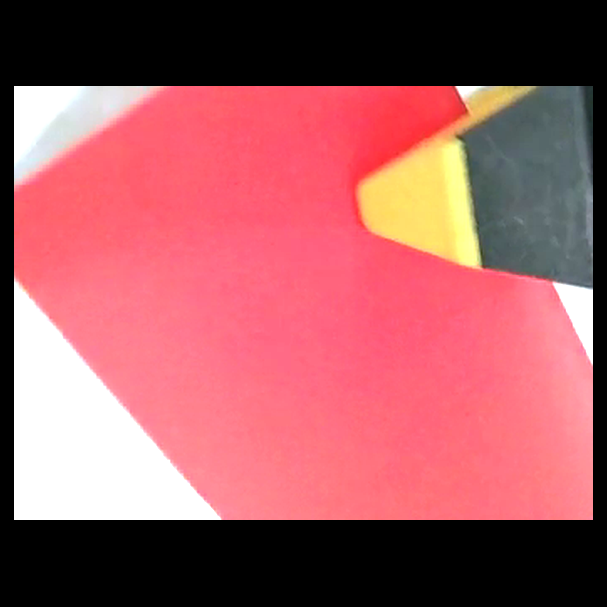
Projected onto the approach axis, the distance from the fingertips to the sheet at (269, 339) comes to 9.3 centimetres.
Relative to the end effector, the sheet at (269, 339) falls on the left.
